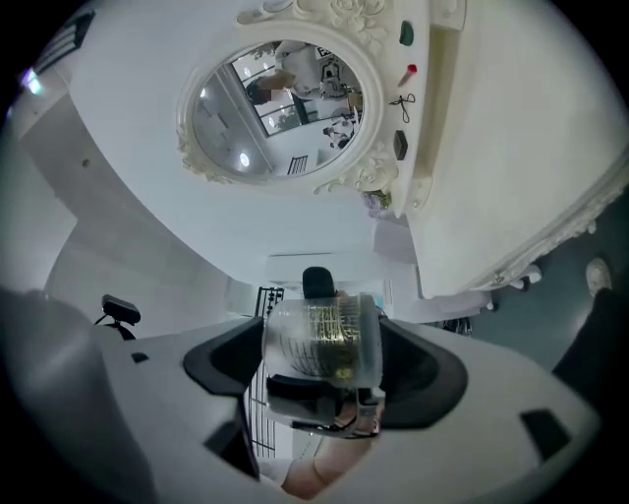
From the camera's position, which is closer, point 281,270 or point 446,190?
point 446,190

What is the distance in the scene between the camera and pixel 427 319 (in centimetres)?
98.3

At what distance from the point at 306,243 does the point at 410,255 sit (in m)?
0.910

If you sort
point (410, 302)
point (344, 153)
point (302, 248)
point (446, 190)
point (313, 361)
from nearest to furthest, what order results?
point (313, 361)
point (446, 190)
point (344, 153)
point (410, 302)
point (302, 248)

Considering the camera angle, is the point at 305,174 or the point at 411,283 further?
the point at 411,283

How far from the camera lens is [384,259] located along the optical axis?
4.304 feet

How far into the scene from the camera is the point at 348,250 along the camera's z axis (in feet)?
4.531

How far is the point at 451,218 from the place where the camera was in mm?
337

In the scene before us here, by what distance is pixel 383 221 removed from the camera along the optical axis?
33.93 inches

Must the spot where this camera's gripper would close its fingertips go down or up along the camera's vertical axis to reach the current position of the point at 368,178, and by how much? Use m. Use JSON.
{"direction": "up", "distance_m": 0.346}

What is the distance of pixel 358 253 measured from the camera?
4.636ft

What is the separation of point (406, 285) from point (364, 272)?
393 mm

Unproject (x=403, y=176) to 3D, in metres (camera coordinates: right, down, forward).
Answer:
(0.307, -0.258, 0.450)

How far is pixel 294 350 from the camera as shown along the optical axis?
91 millimetres

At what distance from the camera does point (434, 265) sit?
457mm

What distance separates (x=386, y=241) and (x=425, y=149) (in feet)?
2.415

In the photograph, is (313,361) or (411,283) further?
(411,283)

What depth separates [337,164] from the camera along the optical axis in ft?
1.704

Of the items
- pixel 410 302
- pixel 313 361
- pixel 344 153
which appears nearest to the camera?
pixel 313 361

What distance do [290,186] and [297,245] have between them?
0.779 m

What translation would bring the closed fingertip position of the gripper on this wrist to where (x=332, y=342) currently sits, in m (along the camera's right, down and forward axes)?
(0.018, 0.009, -0.016)

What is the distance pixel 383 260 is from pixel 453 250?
1.002m

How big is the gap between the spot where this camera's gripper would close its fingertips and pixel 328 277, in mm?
59

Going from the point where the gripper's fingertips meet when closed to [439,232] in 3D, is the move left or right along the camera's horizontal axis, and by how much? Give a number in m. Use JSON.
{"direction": "right", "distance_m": 0.419}

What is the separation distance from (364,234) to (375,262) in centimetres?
37.3

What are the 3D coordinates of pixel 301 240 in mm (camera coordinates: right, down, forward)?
(-132, -80, 1280)

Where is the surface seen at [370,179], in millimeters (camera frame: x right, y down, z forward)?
(222, -291, 564)
